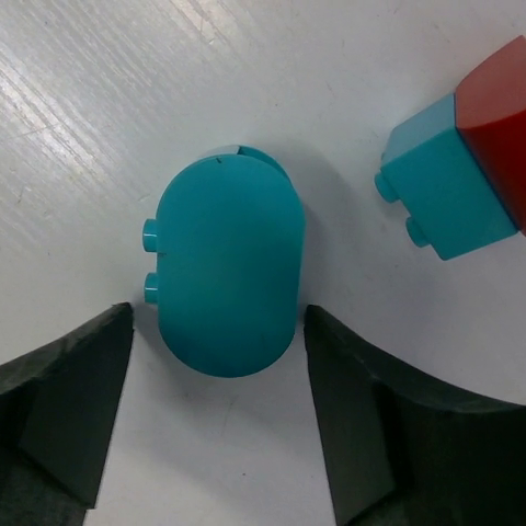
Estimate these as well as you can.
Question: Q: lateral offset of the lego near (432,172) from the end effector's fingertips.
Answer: Probably 53 millimetres to the right.

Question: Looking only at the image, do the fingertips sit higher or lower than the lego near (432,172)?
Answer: The fingertips are lower in the image.

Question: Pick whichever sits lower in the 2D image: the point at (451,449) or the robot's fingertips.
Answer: In the 2D image, the point at (451,449) appears lower than the robot's fingertips.

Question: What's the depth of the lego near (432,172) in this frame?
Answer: The depth is 102 millimetres.

